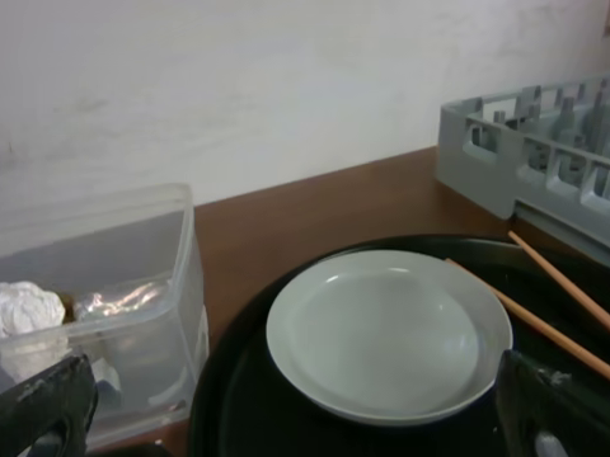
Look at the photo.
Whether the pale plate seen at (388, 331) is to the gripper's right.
yes

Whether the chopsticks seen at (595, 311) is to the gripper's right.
yes

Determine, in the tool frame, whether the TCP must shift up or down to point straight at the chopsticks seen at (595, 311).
It's down in the gripper's frame.

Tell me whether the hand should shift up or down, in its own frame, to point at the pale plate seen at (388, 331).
It's down in the gripper's frame.

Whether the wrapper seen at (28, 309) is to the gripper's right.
no

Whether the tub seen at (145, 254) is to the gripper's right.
no

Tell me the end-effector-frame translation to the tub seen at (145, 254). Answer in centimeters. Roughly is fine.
Shift 16 cm left, 14 cm down and 30 cm forward.

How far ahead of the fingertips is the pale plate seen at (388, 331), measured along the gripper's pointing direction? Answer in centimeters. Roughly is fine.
About 20 cm along the axis.

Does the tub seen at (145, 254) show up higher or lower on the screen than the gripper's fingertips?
In the 2D image, the tub seen at (145, 254) appears higher than the gripper's fingertips.

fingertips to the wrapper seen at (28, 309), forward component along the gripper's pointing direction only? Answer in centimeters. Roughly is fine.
22 cm or so.

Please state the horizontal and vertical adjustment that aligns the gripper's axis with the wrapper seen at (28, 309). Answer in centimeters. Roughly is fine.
Move 23 cm left and 15 cm down.

